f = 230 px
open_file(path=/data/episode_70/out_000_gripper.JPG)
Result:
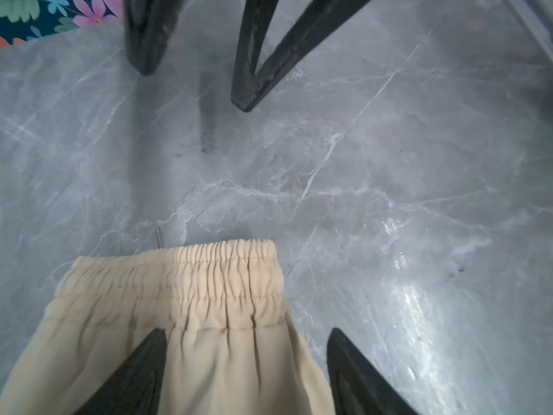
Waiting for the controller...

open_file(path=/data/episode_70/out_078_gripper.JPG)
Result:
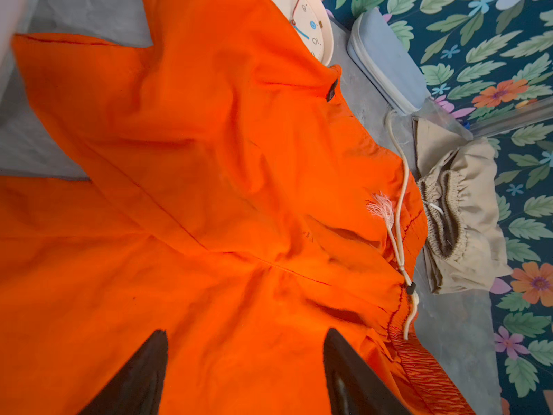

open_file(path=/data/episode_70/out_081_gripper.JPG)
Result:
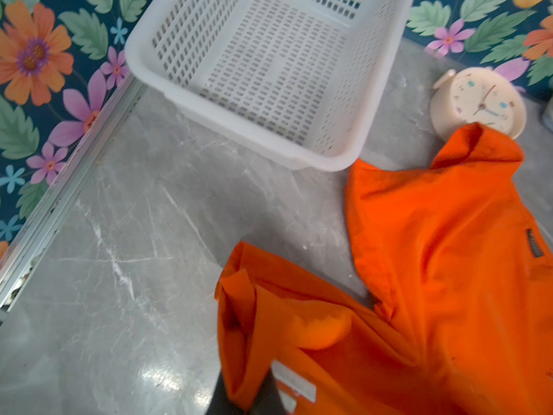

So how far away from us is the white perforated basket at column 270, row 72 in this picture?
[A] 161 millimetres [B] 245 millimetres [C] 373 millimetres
C
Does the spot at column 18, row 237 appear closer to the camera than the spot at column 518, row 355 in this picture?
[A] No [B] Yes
B
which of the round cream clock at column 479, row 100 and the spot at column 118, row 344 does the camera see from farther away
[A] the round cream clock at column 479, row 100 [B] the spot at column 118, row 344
A
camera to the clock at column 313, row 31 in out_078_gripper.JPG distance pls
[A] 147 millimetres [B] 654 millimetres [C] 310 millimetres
C
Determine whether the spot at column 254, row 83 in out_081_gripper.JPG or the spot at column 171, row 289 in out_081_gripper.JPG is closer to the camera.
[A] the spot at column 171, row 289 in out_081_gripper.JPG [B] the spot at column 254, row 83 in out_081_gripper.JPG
A
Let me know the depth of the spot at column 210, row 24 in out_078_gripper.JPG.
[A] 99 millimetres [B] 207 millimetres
B
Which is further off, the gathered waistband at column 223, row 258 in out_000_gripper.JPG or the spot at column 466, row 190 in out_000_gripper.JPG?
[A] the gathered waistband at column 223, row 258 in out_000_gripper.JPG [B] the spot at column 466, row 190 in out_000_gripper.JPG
B
